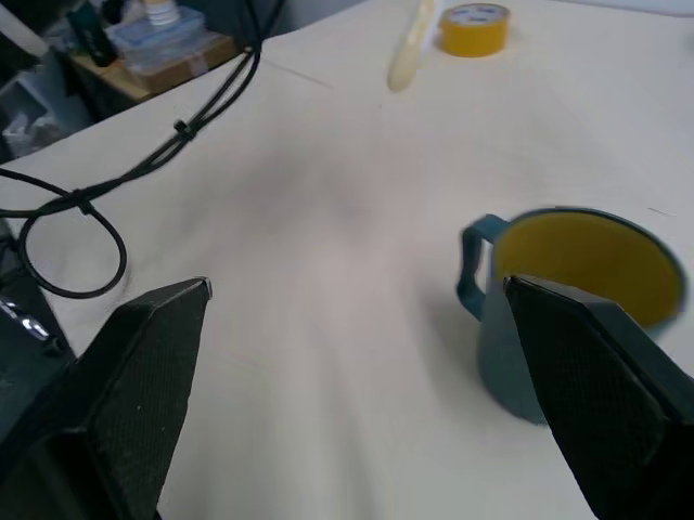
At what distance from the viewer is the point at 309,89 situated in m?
0.578

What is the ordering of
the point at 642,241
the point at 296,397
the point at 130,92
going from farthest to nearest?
the point at 130,92
the point at 296,397
the point at 642,241

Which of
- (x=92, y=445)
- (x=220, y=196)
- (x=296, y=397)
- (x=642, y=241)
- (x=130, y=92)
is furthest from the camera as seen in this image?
(x=130, y=92)

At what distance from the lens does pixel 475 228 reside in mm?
233

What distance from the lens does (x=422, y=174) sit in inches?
16.11

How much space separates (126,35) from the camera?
1037 mm

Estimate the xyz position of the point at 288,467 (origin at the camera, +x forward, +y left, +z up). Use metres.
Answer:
(0.241, 0.029, -0.119)

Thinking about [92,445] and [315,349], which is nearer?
[92,445]

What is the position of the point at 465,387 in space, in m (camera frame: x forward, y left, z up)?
(0.255, -0.075, -0.078)

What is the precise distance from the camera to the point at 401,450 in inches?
9.32

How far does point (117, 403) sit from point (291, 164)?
411mm

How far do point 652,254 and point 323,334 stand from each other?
195mm

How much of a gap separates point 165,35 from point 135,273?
0.855 meters

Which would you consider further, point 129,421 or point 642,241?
point 642,241

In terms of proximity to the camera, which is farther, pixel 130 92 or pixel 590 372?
pixel 130 92

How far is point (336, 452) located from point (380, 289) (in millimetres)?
119

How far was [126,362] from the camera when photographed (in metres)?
0.063

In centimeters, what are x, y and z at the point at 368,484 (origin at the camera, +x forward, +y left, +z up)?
(22.8, -1.5, -12.2)

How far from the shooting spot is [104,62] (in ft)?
3.894

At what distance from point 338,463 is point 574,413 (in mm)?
191

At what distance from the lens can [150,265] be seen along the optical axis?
0.371m

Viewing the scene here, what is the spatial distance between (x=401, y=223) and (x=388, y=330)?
109mm

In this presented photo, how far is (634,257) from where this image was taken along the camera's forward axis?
0.204 metres
